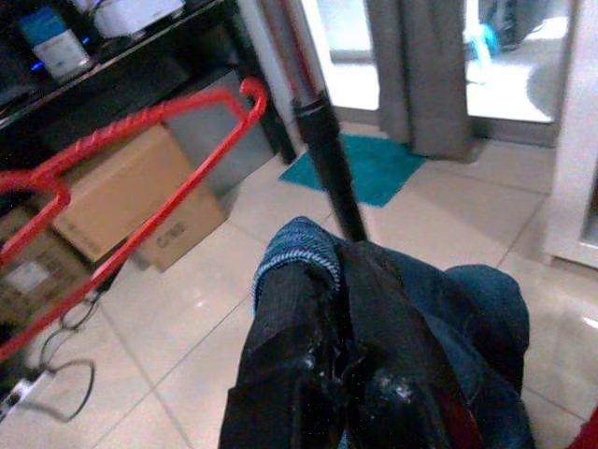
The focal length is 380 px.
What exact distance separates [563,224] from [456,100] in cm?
42.6

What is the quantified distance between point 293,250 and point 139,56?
122.6 centimetres

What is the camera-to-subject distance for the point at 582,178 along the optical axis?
0.661 m

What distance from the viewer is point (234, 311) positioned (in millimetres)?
1121

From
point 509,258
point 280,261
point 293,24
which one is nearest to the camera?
point 280,261

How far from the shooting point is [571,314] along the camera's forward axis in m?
0.768

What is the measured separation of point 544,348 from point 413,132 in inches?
25.86

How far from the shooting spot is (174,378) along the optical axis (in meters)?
1.052

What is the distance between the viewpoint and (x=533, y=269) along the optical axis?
0.846 m

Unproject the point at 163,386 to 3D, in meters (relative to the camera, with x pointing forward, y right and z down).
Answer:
(1.047, -0.379, 0.465)

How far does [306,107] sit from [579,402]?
2.552 ft

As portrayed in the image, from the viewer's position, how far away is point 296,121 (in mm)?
271

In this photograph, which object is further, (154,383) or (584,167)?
(154,383)

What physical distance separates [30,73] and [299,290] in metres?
1.317

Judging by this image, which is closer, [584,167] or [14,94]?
[584,167]

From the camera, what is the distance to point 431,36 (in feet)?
3.023

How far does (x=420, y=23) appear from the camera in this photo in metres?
0.914

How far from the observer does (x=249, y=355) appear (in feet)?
0.209

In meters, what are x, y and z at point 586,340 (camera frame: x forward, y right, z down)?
(0.735, 0.568, 0.235)

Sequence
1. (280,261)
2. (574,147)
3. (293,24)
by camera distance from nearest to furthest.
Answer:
(280,261) → (293,24) → (574,147)

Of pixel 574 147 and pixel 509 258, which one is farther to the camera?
pixel 509 258

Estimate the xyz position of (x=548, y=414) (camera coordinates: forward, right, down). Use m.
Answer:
(0.690, 0.463, 0.359)

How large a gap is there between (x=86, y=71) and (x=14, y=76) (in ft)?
0.574
